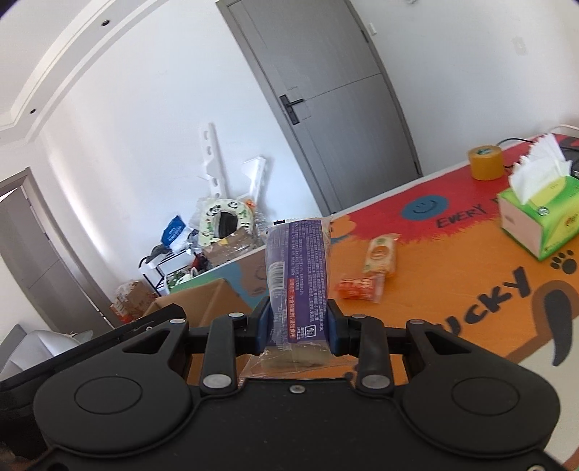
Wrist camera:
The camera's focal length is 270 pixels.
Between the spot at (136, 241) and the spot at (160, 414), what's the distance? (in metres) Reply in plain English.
About 2.56 m.
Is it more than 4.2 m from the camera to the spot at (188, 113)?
no
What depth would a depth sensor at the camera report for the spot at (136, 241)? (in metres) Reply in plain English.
Roughly 2.16 m from the viewpoint.
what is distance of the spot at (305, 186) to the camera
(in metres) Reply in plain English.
Roughly 1.95 m.
